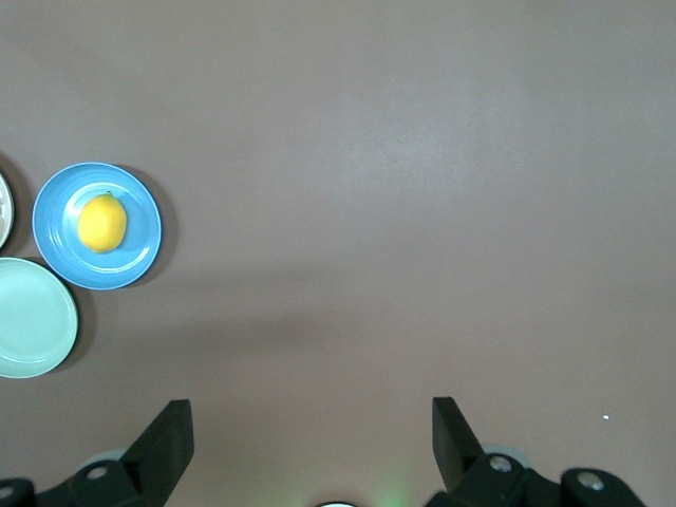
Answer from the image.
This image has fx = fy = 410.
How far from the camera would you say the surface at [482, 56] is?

roughly 0.617 metres

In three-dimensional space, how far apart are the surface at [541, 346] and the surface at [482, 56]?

roughly 0.475 metres

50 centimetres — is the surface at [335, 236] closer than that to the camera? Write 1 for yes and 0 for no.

0

